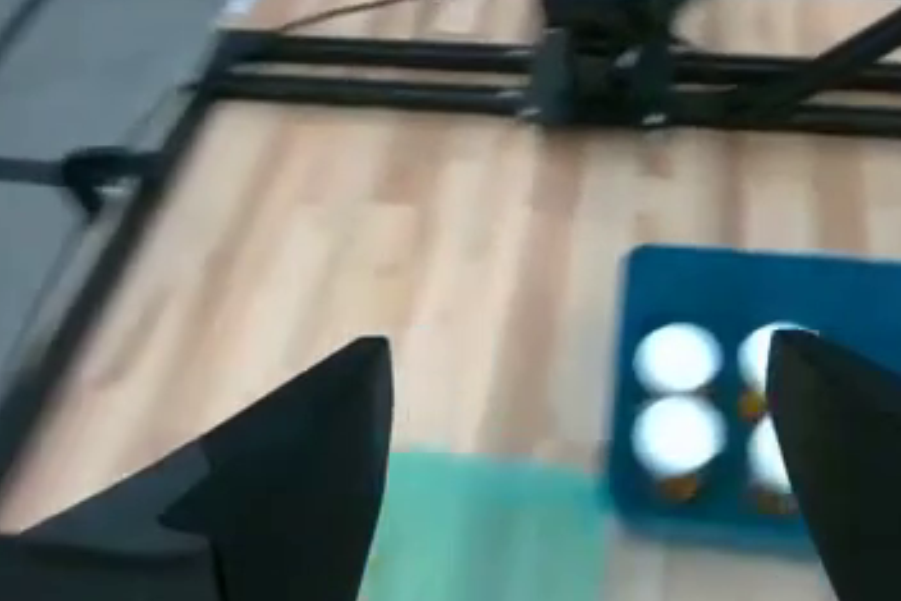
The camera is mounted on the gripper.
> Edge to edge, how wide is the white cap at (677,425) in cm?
My estimate is 5.1 centimeters.
